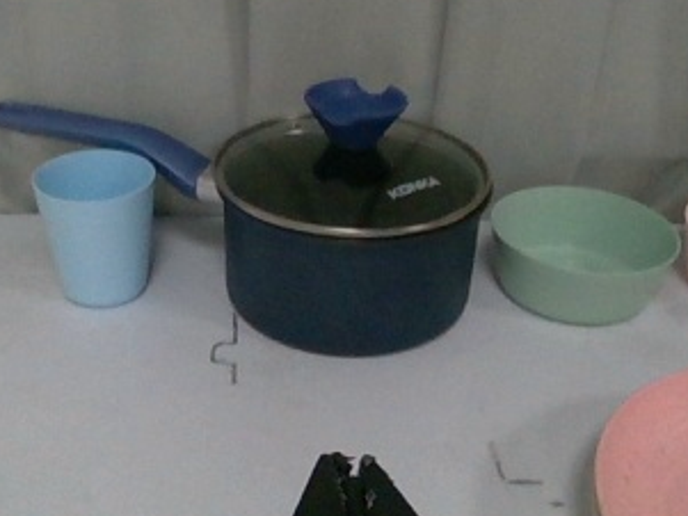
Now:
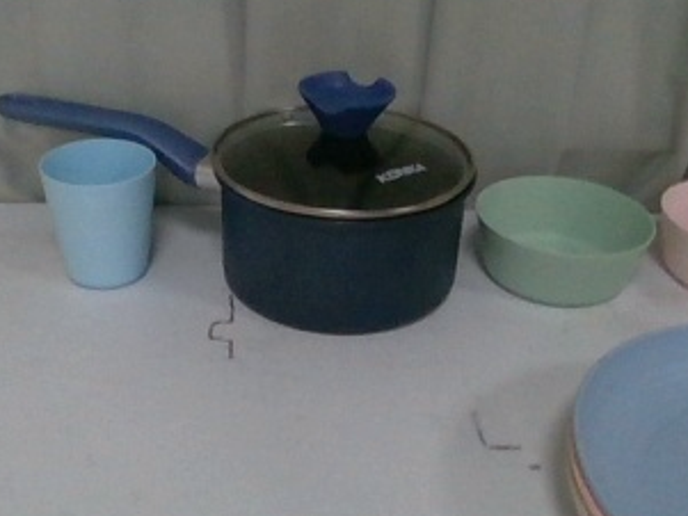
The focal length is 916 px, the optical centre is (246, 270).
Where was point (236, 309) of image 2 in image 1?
[240, 329]
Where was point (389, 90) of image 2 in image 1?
[400, 99]
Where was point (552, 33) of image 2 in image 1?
[570, 37]
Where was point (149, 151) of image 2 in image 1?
[148, 163]
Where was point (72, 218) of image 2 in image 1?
[67, 233]
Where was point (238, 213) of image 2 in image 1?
[242, 230]
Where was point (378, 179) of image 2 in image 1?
[389, 194]
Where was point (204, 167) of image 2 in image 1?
[206, 180]
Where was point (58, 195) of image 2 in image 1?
[52, 209]
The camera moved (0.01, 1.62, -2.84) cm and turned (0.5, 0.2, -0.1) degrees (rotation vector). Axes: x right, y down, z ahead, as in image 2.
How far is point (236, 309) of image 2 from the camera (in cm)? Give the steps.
In image 1: (240, 329)
Lens distortion: small
With the camera's turn undone = (240, 329) rotated by (-0.5, -0.2, 0.1) degrees = (237, 337)
Shift in y = 337 - 309 = 28 px
Pixels from centre = 337 - 270 = 67 px
Depth = (focal length * move down - pixels from centre * move ahead) / shift = (916 * 1.62 - 67 * (-2.84)) / 28 = (1483.92 - (-190.28)) / 28 = 1674.2 / 28 = 59.8 cm
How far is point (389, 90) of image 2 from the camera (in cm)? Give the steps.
In image 1: (400, 99)
Lens distortion: small
With the camera's turn undone = (400, 99) rotated by (-0.5, -0.2, 0.1) degrees = (397, 108)
Shift in y = 108 - 90 = 18 px
Pixels from centre = 108 - 270 = -162 px
Depth = (focal length * move down - pixels from centre * move ahead) / shift = (916 * 1.62 - (-162) * (-2.84)) / 18 = (1483.92 - 460.08) / 18 = 1023.84 / 18 = 56.9 cm
